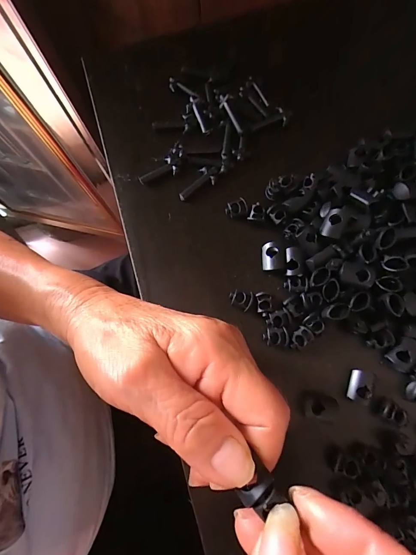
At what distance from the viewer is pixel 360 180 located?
8.34 inches

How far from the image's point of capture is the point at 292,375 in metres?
0.19

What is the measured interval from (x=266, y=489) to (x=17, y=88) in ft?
1.70

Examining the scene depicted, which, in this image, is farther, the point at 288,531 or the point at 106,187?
the point at 106,187

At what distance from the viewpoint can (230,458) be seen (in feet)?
0.36

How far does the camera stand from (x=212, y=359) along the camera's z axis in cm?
12.3

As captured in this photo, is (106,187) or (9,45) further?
(106,187)

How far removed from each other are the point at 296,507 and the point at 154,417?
0.06 metres

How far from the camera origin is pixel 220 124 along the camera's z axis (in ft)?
0.79

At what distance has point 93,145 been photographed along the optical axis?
47.6cm

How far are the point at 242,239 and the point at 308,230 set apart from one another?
0.05 meters

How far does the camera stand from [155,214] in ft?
0.75

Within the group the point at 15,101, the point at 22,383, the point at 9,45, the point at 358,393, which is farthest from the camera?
the point at 15,101

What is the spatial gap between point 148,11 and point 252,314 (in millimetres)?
423

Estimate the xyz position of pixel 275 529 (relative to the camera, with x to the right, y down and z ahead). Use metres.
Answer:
(0.023, 0.087, 0.103)

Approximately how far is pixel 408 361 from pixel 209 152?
0.20 metres

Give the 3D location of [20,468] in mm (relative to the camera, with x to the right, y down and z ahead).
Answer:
(-145, 147, 228)

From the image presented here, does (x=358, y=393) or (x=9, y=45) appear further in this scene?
(x=9, y=45)

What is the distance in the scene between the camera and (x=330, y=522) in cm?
10.0

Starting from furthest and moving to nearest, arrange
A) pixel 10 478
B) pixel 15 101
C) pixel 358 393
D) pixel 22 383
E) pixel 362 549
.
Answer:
pixel 15 101 > pixel 22 383 > pixel 10 478 > pixel 358 393 > pixel 362 549

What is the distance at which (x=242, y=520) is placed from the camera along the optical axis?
0.12 m

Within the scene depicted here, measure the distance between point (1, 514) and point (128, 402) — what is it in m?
0.19

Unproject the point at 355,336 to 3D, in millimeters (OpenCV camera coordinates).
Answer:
(95, 38, 191)
